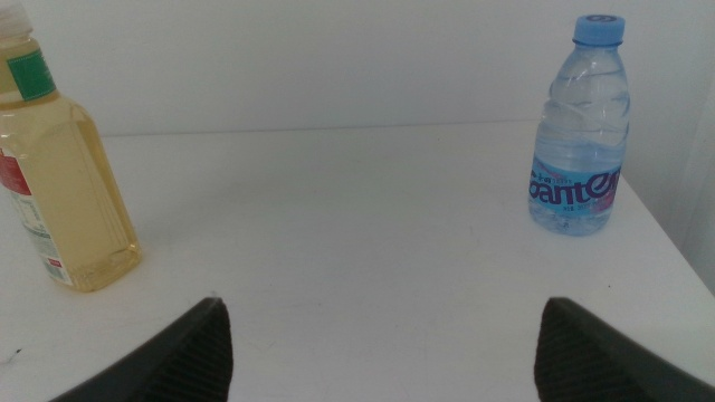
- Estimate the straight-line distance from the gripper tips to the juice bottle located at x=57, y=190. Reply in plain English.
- Measured at the fingertips, my distance to the juice bottle located at x=57, y=190 is 306 mm.
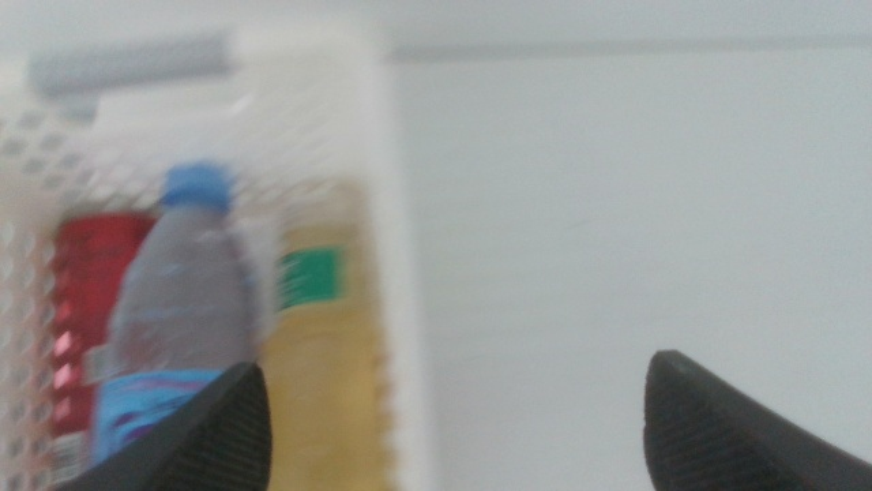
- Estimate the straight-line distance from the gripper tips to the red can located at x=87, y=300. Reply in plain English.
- Measured at the fingertips, my distance to the red can located at x=87, y=300 is 265 mm.
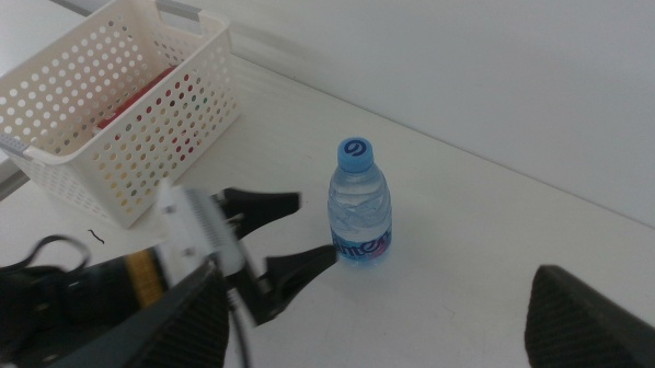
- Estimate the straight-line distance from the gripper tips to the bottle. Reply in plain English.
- Measured at the fingertips, my distance to the bottle is 350 mm.
